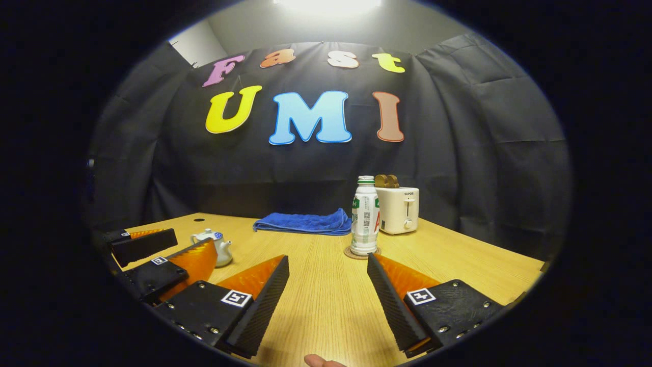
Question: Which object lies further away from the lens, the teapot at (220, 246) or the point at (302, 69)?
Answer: point at (302, 69)

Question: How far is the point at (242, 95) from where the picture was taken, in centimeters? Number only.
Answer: 63

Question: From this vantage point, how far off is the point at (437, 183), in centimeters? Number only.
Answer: 66

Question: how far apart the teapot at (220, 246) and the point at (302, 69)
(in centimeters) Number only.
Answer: 94

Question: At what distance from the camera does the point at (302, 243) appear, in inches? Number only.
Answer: 17

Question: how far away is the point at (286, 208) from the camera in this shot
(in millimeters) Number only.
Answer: 685

